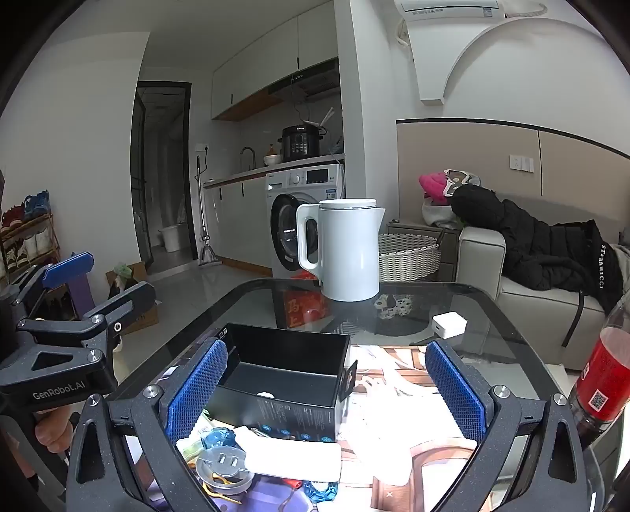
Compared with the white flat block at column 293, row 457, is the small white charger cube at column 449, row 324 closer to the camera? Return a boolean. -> false
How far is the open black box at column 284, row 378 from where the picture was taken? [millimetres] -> 309 mm
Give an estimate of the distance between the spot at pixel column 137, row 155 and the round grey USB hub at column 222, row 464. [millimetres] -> 3168 mm
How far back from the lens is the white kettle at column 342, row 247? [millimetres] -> 516 mm
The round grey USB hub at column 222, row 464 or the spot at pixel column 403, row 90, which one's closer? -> the round grey USB hub at column 222, row 464
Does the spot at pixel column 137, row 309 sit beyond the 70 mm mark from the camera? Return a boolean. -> true
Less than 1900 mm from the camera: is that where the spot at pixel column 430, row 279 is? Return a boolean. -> true
